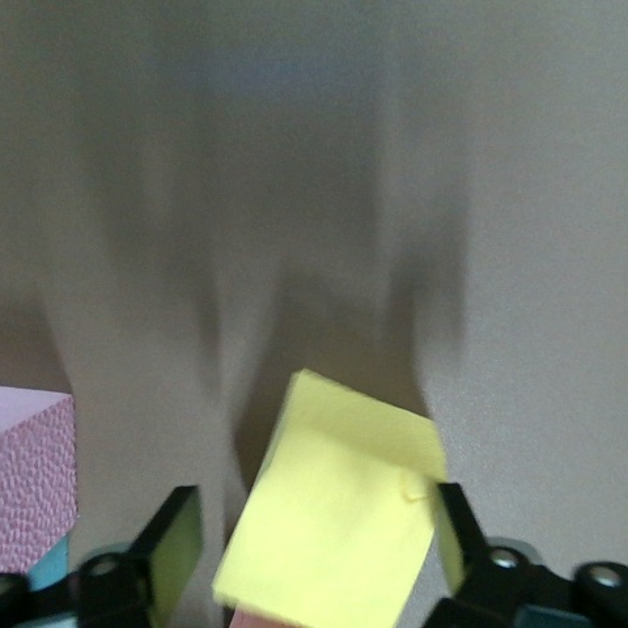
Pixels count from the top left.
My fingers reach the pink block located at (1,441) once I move 11.0 centimetres left, 1.5 centimetres up and 1.3 centimetres forward.
